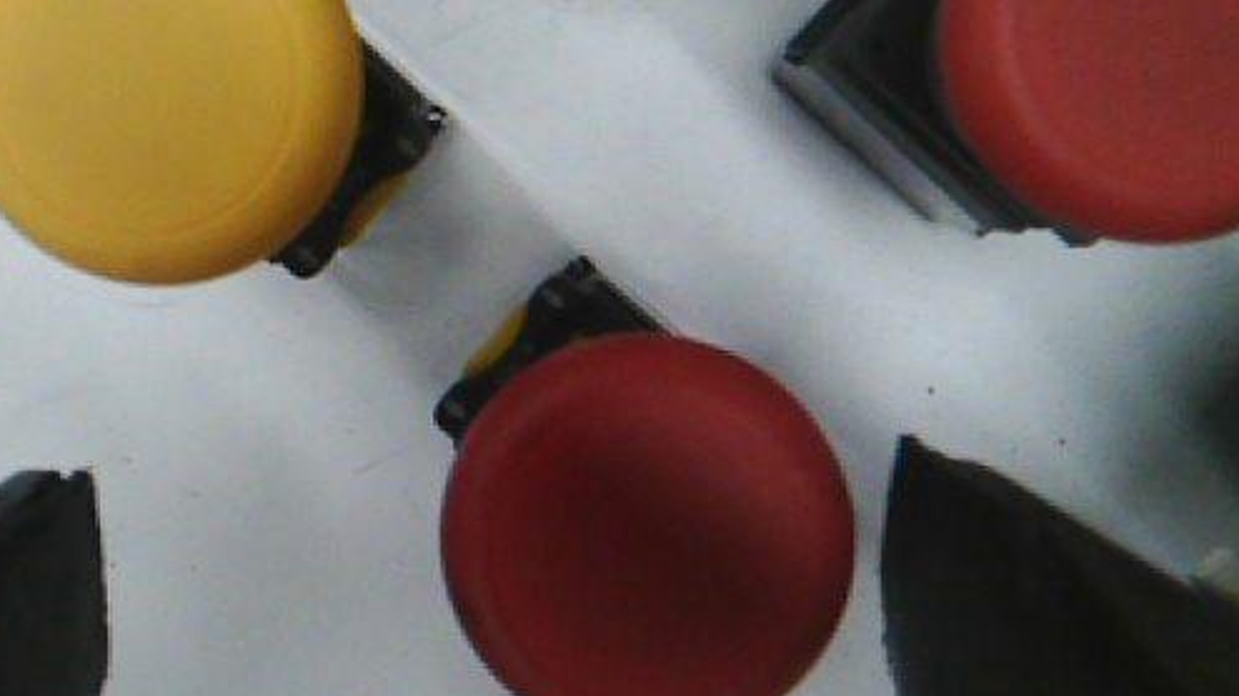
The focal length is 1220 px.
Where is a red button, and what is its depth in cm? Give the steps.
Location: (652, 532)
Opposite edges: (444, 539), (852, 539)
Size in the image = 852 - 444 = 408 px
Real size ≈ 3.7 cm
Depth = focal length * real size / size in the image = 1220 * 3.7 / 408 = 11.1 cm
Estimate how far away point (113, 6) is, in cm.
11.0
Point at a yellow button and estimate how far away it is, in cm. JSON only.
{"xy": [156, 88], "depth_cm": 11.0}
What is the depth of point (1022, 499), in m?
0.098
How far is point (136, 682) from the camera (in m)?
0.193
